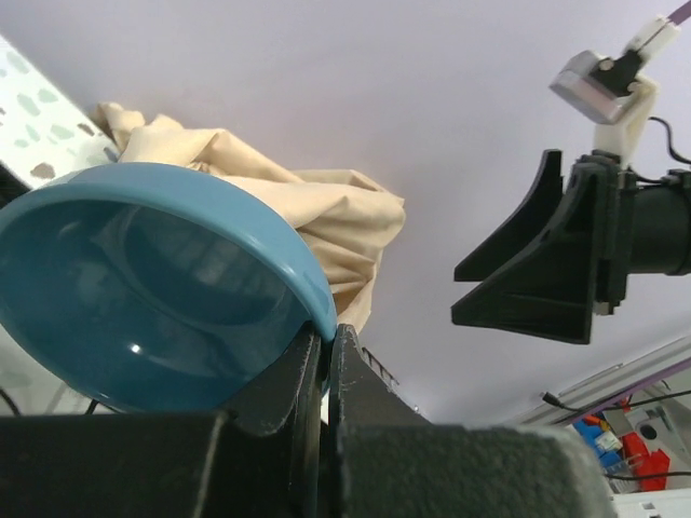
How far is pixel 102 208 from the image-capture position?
152 mm

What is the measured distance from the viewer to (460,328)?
2.038 ft

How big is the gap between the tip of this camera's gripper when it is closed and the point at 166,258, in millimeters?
77

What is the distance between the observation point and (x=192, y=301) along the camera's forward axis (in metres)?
0.182

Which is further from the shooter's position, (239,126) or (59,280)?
(239,126)

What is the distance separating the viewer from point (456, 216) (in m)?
0.518

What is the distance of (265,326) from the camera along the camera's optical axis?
7.08 inches

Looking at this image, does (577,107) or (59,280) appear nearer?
(59,280)

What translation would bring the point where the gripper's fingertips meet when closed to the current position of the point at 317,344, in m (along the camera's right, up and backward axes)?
(-0.002, 0.001, 0.028)

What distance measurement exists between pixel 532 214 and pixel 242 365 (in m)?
0.244

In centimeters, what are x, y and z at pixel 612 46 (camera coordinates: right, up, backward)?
(26.5, 21.9, -42.3)

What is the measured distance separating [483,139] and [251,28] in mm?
267

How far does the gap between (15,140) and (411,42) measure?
341mm

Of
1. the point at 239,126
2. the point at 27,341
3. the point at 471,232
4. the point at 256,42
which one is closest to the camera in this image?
the point at 27,341

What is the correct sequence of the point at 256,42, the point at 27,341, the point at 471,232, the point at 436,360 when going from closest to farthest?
1. the point at 27,341
2. the point at 256,42
3. the point at 471,232
4. the point at 436,360

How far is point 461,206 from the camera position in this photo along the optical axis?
0.513 meters

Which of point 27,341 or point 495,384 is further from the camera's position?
point 495,384

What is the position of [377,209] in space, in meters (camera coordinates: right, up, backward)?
(0.024, 0.052, -0.414)

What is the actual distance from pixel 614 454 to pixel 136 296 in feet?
8.067

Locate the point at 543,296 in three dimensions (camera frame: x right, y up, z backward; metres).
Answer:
(0.114, -0.020, -0.251)

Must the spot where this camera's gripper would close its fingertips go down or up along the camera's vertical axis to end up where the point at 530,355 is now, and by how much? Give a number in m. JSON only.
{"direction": "down", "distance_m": 0.123}

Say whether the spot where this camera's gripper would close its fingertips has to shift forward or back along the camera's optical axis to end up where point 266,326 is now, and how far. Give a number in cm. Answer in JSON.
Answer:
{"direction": "forward", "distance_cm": 3.1}

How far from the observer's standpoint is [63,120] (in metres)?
0.333

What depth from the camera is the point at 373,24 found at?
15.67 inches

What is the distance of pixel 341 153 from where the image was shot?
18.21 inches

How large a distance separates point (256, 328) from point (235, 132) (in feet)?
1.033

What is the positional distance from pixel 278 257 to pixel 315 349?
0.089 ft
